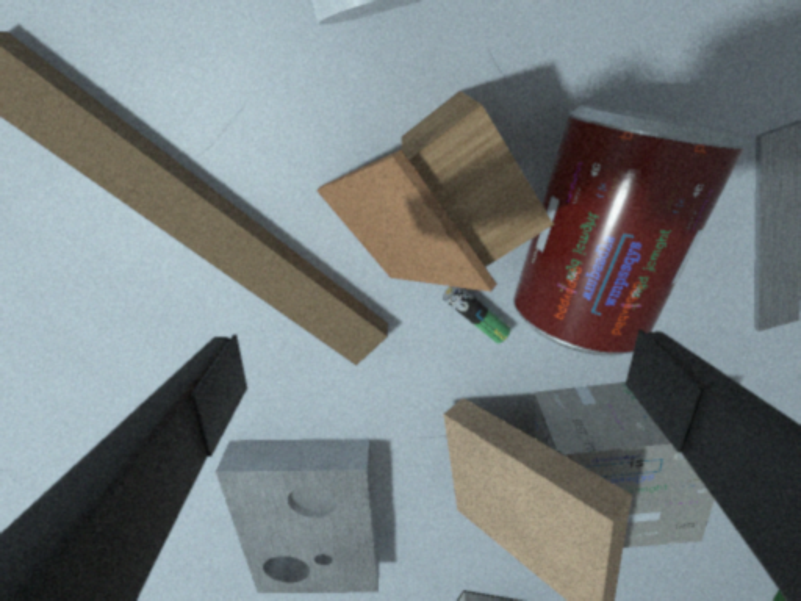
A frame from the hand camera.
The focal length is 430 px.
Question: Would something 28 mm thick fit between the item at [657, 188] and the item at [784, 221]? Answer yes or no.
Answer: yes

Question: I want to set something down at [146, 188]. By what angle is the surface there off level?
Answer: 0°

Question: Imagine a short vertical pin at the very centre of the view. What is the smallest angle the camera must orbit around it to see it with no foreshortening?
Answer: 61°

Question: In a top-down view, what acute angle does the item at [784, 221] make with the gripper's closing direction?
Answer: 70°

